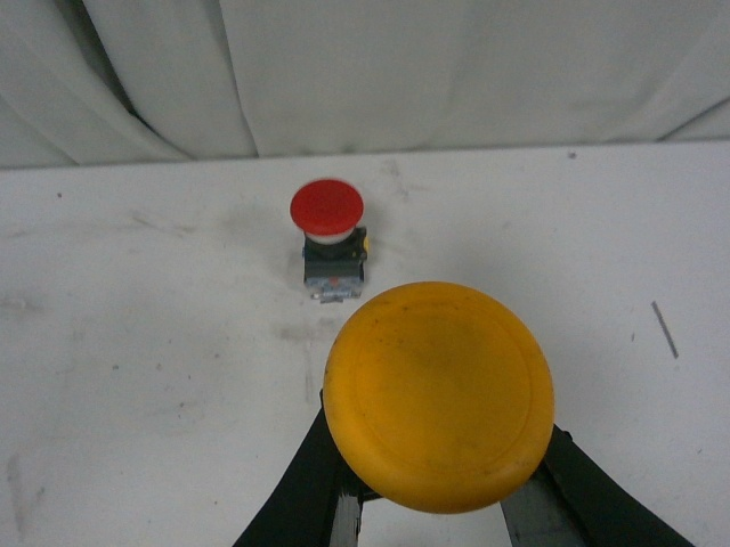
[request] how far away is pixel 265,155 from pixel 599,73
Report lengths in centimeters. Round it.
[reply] Roughly 24 centimeters.
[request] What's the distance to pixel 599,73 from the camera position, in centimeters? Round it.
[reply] It's 29 centimeters away.
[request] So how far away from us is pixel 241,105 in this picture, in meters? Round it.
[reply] Looks like 0.30 meters.
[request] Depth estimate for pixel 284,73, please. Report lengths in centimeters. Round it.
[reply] It's about 27 centimeters away.
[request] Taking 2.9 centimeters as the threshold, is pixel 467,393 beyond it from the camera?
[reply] yes
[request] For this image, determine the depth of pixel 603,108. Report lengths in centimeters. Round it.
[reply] The depth is 32 centimeters.
